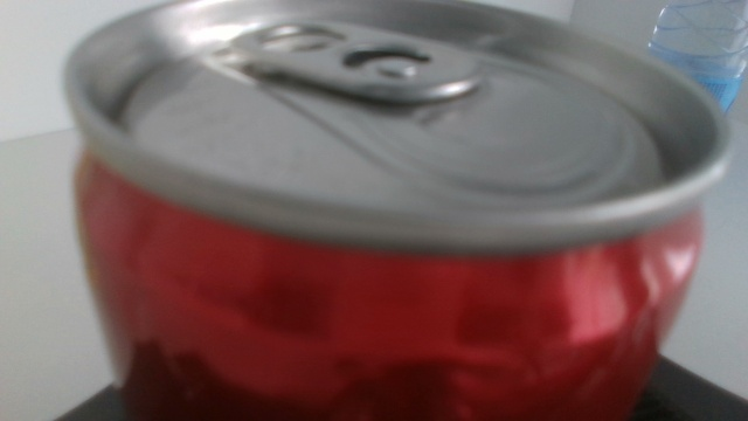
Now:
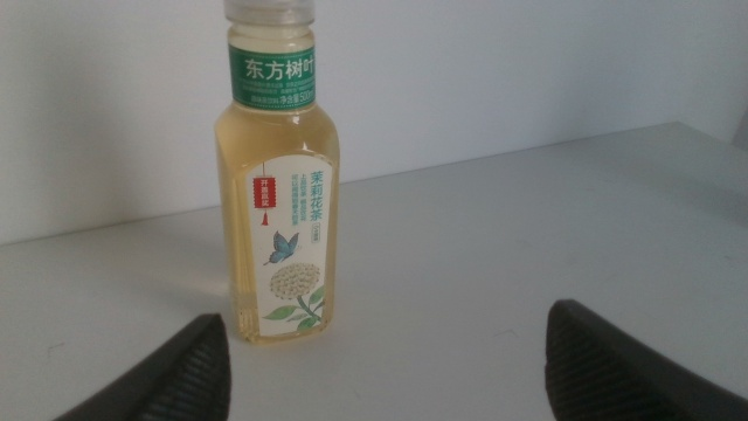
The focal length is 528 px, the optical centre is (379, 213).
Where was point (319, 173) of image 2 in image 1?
out of view
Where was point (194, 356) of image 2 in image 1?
on the gripper
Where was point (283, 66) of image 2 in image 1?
out of view
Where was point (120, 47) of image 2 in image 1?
out of view
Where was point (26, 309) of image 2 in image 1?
out of view
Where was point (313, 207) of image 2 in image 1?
out of view
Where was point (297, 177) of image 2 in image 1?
out of view
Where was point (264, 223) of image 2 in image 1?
out of view
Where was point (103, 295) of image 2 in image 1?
out of view
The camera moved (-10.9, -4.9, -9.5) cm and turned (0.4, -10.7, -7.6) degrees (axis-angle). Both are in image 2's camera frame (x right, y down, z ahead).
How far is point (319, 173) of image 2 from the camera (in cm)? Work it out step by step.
Same point in image 1: out of view, so can't triangulate
Depth by eye: about 27.0 cm
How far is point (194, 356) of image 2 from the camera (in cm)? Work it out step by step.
Same point in image 1: it moves with the camera, so can't triangulate
Depth by eye: about 9.7 cm
